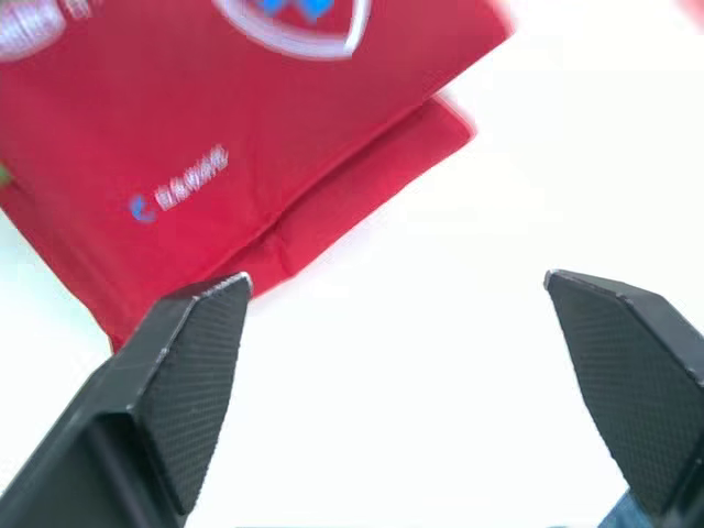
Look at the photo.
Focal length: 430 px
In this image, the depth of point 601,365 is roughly 0.081m.
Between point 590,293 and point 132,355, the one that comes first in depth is point 132,355.
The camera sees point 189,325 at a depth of 0.071m.
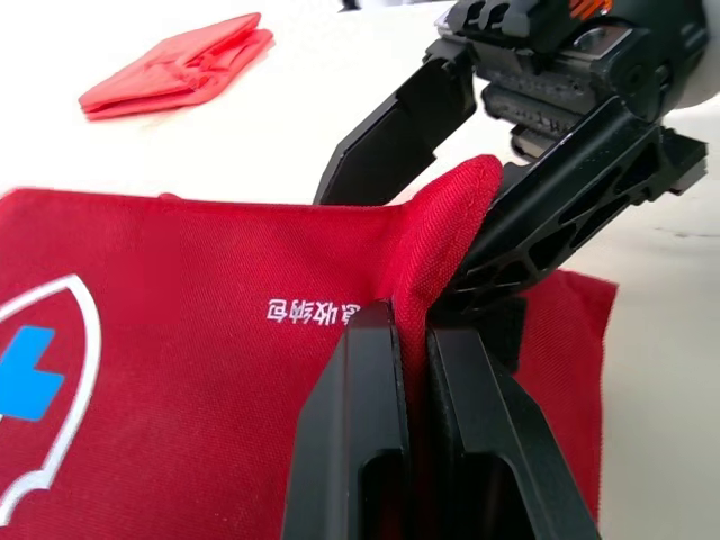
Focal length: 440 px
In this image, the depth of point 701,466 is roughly 0.137m.
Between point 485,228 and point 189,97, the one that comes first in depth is point 485,228.
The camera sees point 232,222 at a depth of 0.129m.
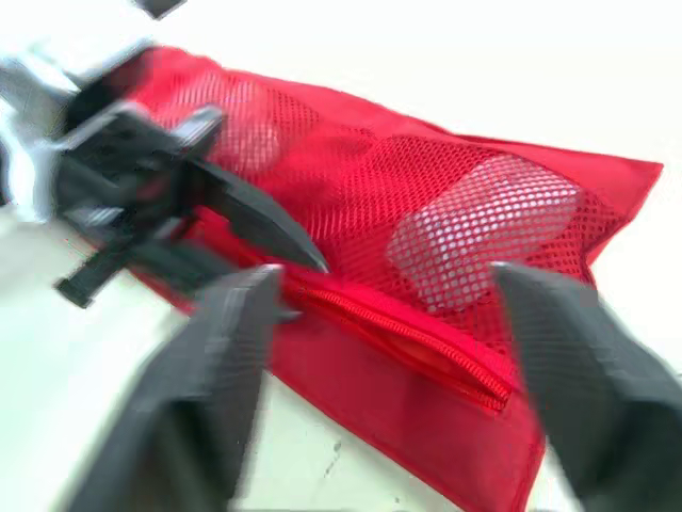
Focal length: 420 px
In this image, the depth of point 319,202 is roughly 0.208m.
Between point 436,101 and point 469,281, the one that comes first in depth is point 469,281.
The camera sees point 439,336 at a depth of 0.162m.
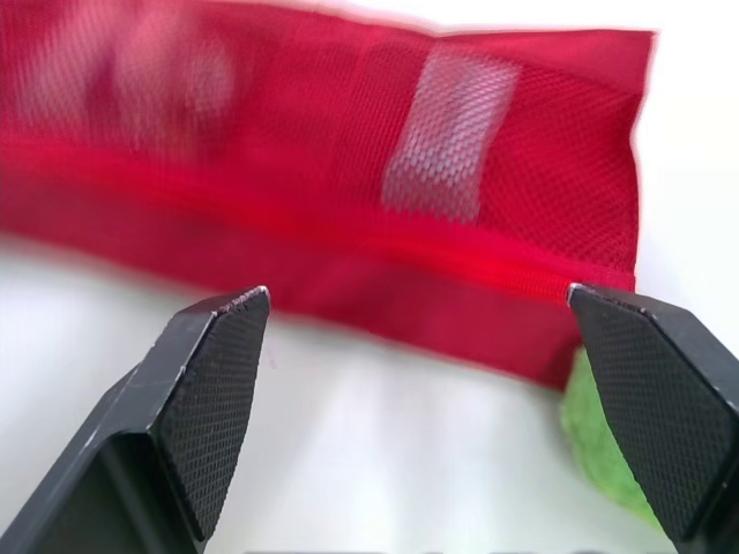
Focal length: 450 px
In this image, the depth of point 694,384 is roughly 0.063m.
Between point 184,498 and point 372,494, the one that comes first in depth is point 184,498.
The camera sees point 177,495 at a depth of 0.060m.
